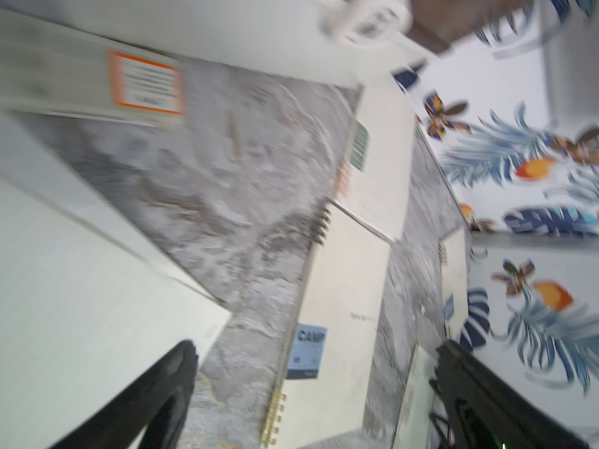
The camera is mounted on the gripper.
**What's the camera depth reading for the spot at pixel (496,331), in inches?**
About 28.5 in.

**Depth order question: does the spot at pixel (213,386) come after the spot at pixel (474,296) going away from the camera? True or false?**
false

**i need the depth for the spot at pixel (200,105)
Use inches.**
The spot at pixel (200,105) sits about 9.2 in away.

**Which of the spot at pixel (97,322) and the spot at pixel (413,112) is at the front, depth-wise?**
The spot at pixel (97,322), it seems.

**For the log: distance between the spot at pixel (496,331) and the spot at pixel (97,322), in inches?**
Looks like 36.7 in.

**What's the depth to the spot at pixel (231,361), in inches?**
Maybe 10.0 in.

